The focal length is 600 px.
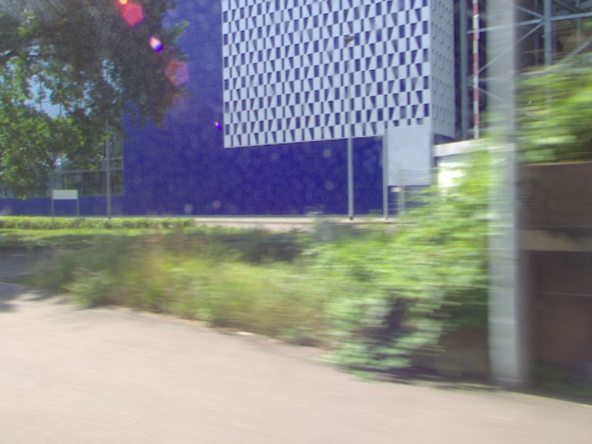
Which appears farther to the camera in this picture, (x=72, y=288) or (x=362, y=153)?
(x=362, y=153)

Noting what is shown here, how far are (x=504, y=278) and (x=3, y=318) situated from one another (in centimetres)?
572

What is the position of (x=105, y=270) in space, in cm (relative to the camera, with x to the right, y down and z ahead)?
(-267, 65, 826)

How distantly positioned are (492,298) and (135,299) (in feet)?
15.4

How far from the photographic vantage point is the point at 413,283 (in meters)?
5.27

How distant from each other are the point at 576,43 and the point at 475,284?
1.90 meters

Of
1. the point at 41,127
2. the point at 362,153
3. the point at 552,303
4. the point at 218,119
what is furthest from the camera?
the point at 218,119

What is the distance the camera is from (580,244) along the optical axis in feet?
13.6

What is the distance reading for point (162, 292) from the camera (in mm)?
7293

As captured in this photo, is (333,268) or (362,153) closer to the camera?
(333,268)

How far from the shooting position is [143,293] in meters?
7.50

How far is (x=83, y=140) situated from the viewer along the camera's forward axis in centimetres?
2436

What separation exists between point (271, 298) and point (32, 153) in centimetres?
2131

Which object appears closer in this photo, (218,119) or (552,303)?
(552,303)

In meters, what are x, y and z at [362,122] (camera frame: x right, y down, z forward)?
(4.02, -5.84, 36.40)

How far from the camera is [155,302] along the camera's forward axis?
23.9 ft

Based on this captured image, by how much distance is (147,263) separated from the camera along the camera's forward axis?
7531mm

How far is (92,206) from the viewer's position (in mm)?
49342

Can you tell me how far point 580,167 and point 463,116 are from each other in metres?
35.7

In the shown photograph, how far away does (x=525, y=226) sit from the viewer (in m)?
4.07

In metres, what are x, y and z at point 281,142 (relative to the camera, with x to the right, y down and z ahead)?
(-0.97, -5.07, 39.43)

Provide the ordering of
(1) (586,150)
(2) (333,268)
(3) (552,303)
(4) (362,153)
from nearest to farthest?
(3) (552,303)
(1) (586,150)
(2) (333,268)
(4) (362,153)

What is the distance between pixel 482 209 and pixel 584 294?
5.15 feet
